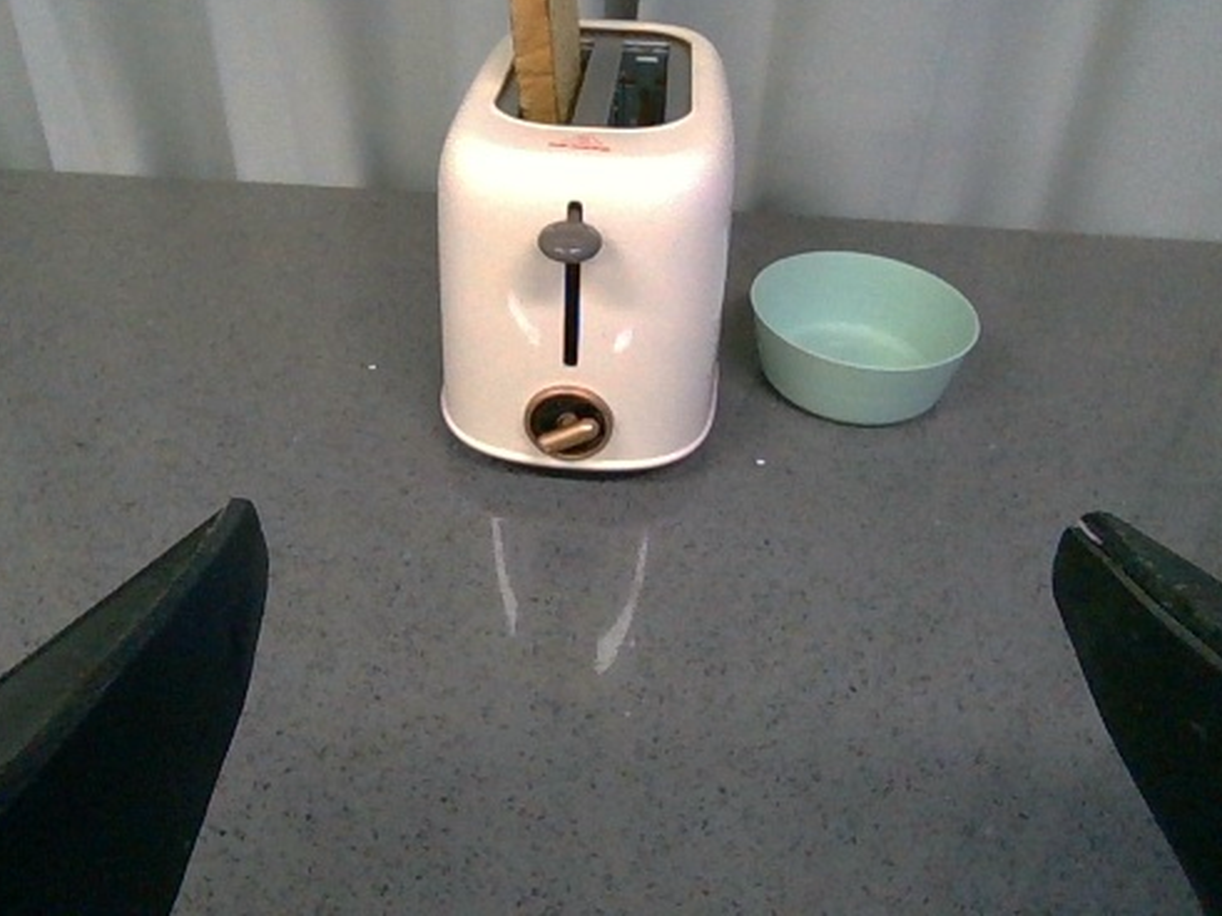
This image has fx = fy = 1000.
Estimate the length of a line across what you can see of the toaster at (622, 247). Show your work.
Physical size ≈ 12.2 cm
Opposite edges: (439, 247), (727, 247)
Size in pixels = 727 − 439 = 288 px
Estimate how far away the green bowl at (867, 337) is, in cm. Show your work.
Physical size ≈ 11.6 cm
Opposite edges: (757, 338), (976, 338)
Size in pixels = 976 − 757 = 219 px
Depth = focal length × physical size / size in pixels = 1000 × 11.6 / 219 = 53.0 cm
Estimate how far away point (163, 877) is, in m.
0.08
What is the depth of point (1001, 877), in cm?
31.4
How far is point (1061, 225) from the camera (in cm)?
73.0
